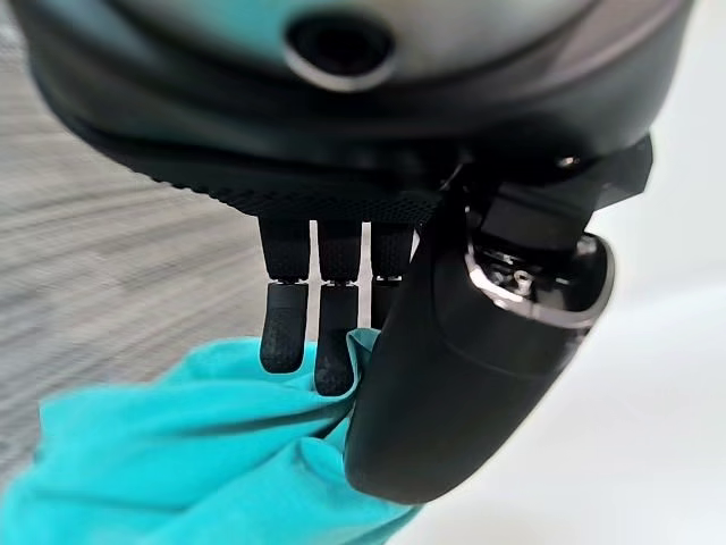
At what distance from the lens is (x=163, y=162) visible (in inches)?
2.42

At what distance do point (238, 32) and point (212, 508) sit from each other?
0.464 feet

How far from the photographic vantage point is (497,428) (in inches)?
2.91

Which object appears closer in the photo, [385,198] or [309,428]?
[385,198]

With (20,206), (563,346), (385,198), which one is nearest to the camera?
(563,346)

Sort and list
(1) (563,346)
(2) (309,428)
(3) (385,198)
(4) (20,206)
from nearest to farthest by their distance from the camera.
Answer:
(1) (563,346)
(3) (385,198)
(2) (309,428)
(4) (20,206)

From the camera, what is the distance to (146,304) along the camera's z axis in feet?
2.10

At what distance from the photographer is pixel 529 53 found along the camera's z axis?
0.04 m

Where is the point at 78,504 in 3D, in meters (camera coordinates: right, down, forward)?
(-0.111, 0.081, 0.124)

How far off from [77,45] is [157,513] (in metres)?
0.15

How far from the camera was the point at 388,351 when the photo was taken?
0.08 metres

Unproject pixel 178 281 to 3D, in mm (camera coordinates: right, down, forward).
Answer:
(-405, -9, 690)

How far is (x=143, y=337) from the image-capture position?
61.9 cm

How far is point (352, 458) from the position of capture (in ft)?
0.31

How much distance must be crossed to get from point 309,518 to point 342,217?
10.0cm

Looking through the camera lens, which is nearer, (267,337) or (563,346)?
(563,346)

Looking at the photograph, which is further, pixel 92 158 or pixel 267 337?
pixel 92 158

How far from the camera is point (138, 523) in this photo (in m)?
0.12

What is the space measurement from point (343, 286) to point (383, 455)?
0.257 feet

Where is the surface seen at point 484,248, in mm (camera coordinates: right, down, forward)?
(22, -8, 71)

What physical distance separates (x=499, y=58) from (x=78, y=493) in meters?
0.18

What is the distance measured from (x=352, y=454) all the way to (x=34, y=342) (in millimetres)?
665

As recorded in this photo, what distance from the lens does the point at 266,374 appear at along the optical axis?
0.15 m
